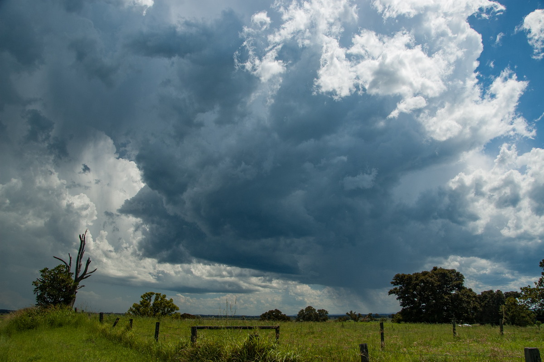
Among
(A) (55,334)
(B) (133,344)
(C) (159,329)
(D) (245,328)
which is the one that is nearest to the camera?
(D) (245,328)

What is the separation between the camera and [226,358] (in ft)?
27.9

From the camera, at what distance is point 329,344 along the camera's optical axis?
1230 centimetres

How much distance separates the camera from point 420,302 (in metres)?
55.2

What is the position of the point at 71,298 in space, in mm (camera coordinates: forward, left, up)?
(31781, 21194, -12409)

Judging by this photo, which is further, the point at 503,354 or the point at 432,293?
the point at 432,293

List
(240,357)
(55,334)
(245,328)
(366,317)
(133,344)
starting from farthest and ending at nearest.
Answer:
1. (366,317)
2. (55,334)
3. (133,344)
4. (245,328)
5. (240,357)

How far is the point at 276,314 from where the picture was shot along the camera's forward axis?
57.5 metres

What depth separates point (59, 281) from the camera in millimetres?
31125

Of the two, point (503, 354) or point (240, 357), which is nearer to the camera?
point (240, 357)

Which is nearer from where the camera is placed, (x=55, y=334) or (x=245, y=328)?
(x=245, y=328)

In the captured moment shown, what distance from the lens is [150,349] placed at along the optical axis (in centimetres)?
1278

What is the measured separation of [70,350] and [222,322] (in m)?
9.05

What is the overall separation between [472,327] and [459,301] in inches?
990

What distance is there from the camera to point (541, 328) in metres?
26.8

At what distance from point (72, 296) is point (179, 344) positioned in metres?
28.3

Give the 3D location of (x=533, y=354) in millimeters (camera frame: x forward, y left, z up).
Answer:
(4785, -4167, -2757)

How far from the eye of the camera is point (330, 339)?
1797cm

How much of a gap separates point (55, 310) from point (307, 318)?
49.5 m

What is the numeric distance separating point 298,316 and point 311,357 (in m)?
63.6

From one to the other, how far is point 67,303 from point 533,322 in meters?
76.1

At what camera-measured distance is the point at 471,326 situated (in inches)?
1277

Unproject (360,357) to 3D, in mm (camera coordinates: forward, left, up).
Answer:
(8211, -2412, -4818)
